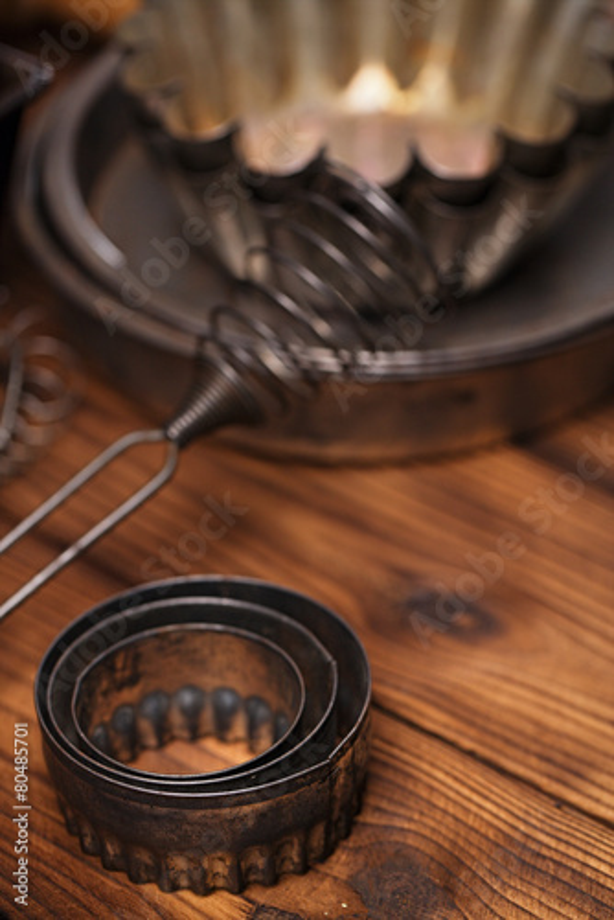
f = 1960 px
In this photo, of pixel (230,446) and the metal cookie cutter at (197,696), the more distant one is pixel (230,446).
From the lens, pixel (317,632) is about 45.2 centimeters away.
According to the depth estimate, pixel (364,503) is 52.9 centimeters from the camera.
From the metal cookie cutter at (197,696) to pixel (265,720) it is 1.7 centimeters.
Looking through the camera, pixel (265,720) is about 46.2 centimeters away.
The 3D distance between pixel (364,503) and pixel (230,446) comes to 4.2 centimeters.
